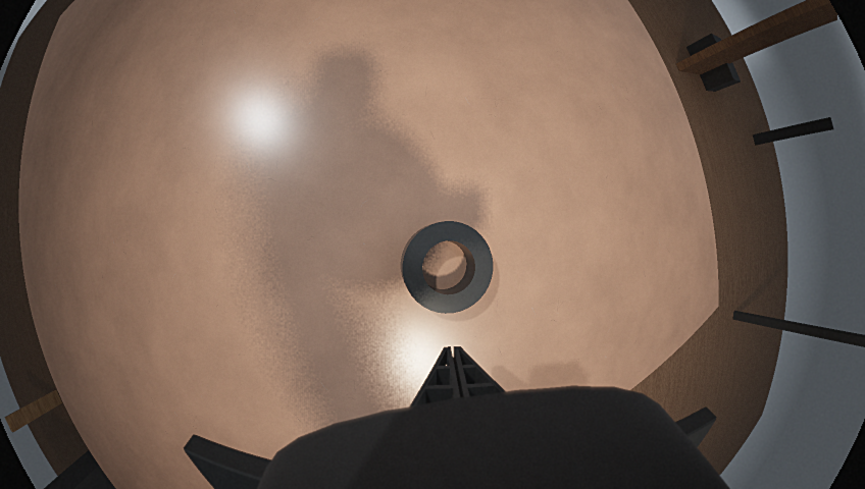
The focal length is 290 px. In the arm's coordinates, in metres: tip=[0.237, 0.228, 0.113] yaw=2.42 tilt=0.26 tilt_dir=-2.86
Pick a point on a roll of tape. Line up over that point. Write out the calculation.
Roll of tape: at (471, 276)
Where the gripper would land: (422, 305)
Gap right in the image: about 0.028 m
Gap up in the image: about 0.021 m
Image right, in the arm's axes = (cos(yaw), sin(yaw)) = (cos(2.42), sin(2.42)) = (-0.751, 0.661)
Image up, in the arm's axes = (-sin(yaw), cos(yaw)) = (-0.661, -0.751)
Move = gap right * image right + gap up * image up = 0.028 * (-0.751, 0.661) + 0.021 * (-0.661, -0.751) = (-0.035, 0.003) m
Goal = tip + move = (0.237, 0.228) + (-0.035, 0.003) = (0.202, 0.231) m
Length of the move = sqrt((-0.035)^2 + 0.003^2) = 0.035 m
Lined up to begin with (within 0.02 m)? 0.035 >= 0.02, so no
